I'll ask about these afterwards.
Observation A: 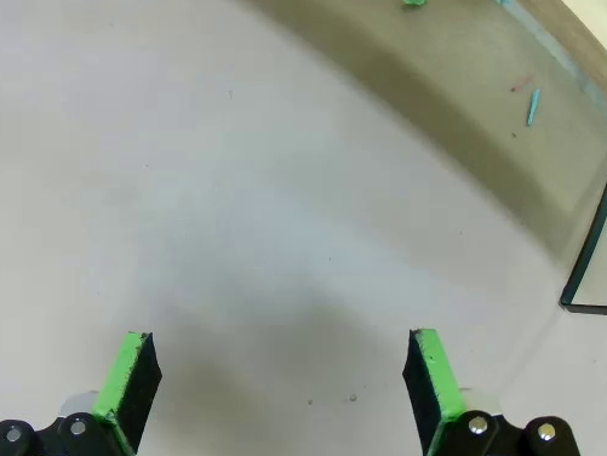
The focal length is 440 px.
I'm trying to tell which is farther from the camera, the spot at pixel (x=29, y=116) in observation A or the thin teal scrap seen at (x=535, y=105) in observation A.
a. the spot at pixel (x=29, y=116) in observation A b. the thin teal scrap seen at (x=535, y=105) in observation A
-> b
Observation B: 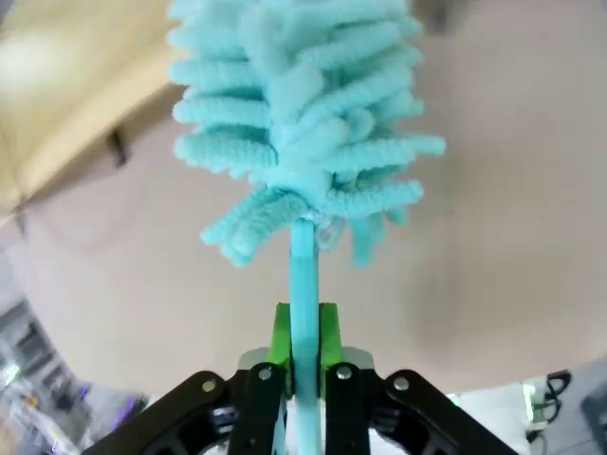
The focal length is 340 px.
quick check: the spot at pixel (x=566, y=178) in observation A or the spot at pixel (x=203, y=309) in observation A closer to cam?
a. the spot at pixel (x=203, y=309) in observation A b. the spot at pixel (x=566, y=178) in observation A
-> a
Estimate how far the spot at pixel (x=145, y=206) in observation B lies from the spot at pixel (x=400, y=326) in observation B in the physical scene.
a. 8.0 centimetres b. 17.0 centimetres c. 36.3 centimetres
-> c
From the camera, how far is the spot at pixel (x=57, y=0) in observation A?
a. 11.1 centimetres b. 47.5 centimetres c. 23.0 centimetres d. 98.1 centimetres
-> c
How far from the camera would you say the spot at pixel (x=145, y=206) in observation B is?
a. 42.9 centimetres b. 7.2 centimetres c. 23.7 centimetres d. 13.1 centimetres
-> a
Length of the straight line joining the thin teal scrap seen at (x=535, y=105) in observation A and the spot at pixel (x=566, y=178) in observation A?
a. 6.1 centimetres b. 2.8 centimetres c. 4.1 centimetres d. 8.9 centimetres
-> a
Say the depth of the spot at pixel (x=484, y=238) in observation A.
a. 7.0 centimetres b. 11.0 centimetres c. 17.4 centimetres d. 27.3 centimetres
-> d
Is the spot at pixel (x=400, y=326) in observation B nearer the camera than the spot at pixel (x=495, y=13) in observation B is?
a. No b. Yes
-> a
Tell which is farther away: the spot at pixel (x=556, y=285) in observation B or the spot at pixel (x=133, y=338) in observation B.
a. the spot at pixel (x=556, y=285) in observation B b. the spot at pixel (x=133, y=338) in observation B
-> b
